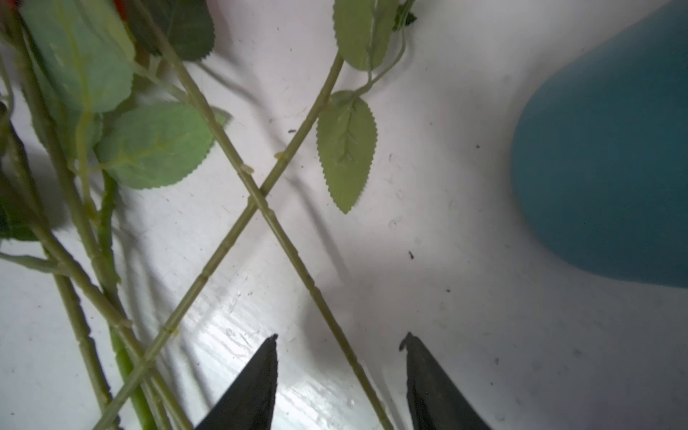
is the robot hand on the right or left of the stem at pixel (94, 368) in this shot? -> right
For a robot that picked up the teal cylinder vase at pixel (600, 153), which way would it carry it to reach the stem at pixel (94, 368), left or right in the frame? -> left
which way does the teal cylinder vase at pixel (600, 153) move in the image to get to the stem at pixel (94, 368), up or down? -> down
